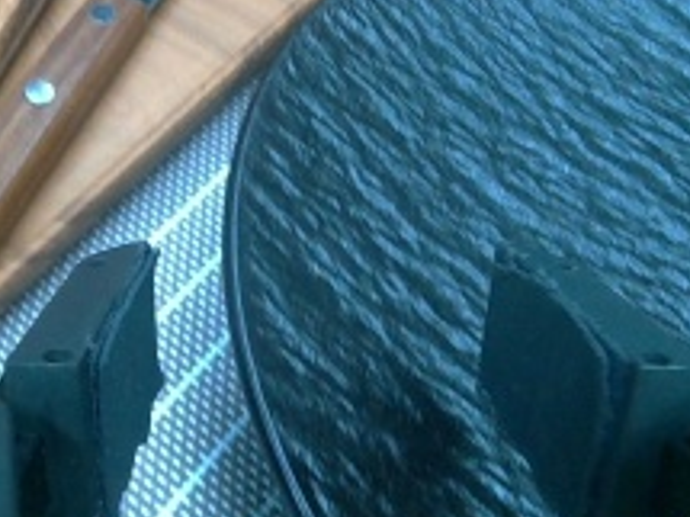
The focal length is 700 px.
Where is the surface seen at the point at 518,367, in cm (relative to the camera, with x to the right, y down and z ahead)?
(2.2, 1.4, 9.1)

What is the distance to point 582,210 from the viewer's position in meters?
0.148

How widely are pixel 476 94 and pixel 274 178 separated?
55 millimetres

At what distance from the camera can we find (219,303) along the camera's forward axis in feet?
0.443

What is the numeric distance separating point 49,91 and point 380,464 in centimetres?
9.9

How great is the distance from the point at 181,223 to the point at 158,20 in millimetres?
58

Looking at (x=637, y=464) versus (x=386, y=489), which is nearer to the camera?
(x=637, y=464)

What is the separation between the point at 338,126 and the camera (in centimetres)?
13.9

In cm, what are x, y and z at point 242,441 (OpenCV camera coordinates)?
(-1.8, 3.3, 12.2)

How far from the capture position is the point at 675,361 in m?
0.073

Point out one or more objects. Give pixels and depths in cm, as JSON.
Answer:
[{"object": "dark slate plate", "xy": [627, 136], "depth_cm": 16.0}, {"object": "knife", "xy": [4, 136], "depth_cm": 13.2}]

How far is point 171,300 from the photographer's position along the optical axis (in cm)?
13.4

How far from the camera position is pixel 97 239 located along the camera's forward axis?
0.138 meters

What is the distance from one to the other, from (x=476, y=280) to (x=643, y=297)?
3.3cm

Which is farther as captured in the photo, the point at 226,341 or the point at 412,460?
the point at 226,341

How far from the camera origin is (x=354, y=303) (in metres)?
0.120

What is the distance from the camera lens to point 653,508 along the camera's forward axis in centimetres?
7.6

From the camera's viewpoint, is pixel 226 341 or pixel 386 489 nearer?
pixel 386 489
